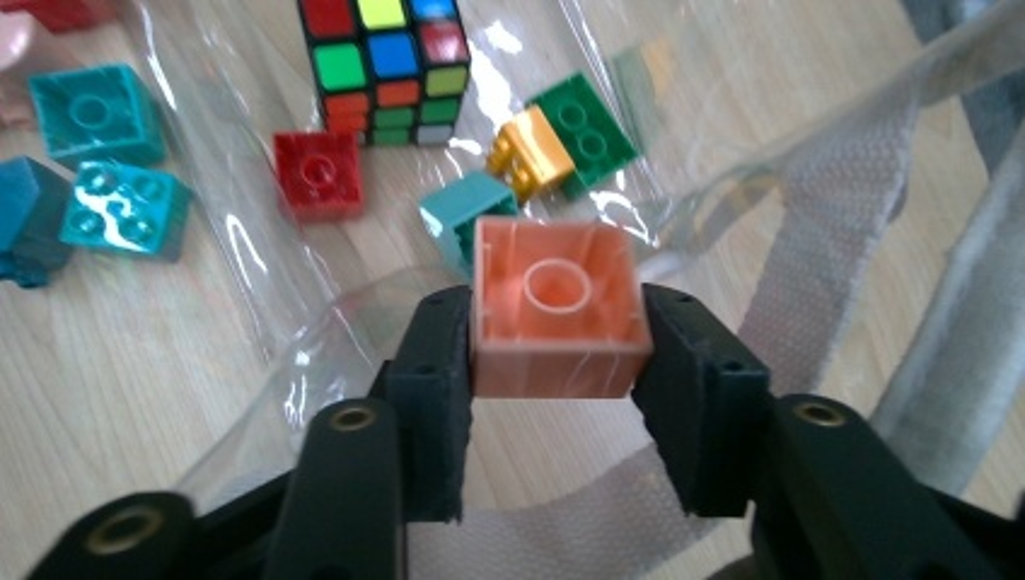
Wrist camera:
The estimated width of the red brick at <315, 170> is 3.2 cm.
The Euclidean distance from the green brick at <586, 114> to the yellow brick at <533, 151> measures 3.6 cm.
